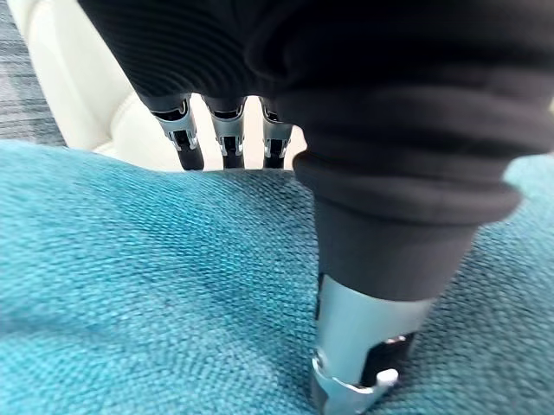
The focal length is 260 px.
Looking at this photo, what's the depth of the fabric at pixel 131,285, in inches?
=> ~3.9 in
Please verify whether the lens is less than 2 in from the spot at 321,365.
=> no
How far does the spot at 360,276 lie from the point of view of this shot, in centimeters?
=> ~6.0 cm
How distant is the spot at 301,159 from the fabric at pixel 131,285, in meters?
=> ~0.081 m
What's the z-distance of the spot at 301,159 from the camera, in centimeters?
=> ~6.4 cm
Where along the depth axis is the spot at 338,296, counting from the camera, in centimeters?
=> ~6.5 cm
